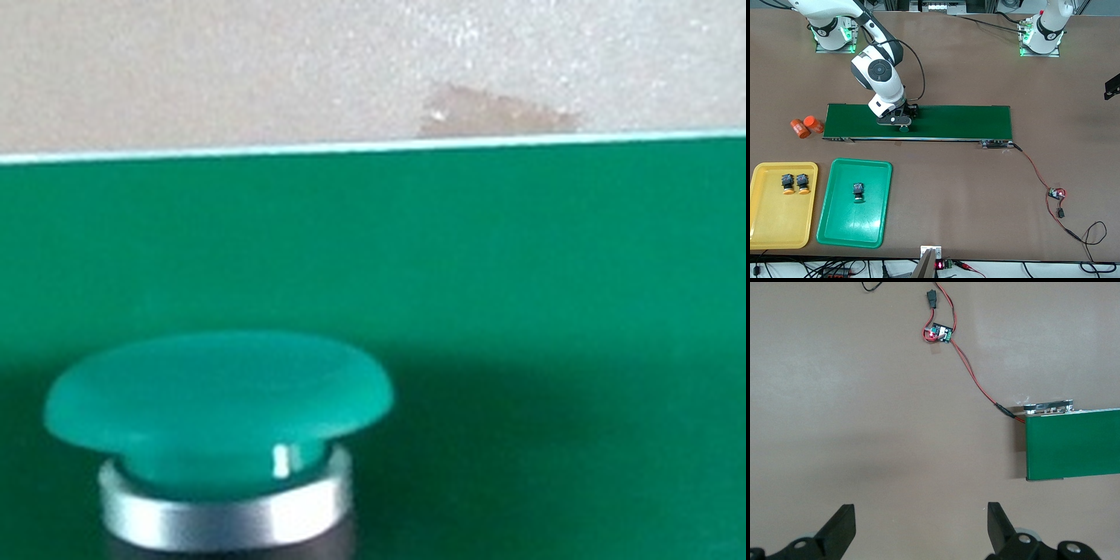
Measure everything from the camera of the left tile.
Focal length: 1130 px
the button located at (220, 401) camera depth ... 13 cm
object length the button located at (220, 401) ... 4 cm
